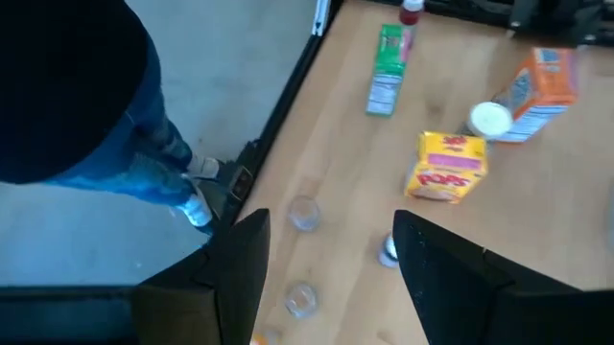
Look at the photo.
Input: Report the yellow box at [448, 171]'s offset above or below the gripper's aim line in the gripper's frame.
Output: down by 0.067 m
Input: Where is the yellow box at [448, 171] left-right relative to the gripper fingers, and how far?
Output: right by 0.149 m
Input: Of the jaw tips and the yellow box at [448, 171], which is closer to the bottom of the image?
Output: the jaw tips
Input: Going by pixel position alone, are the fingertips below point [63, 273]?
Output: no
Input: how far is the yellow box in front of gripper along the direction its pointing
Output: 0.230 m
